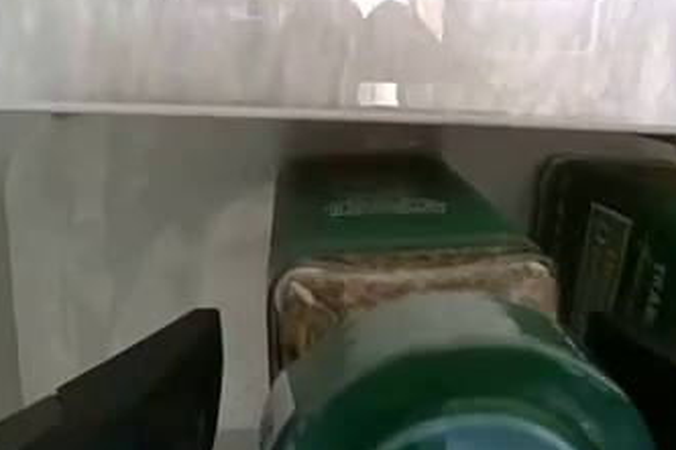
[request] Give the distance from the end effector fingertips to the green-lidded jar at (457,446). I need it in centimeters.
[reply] 4.2
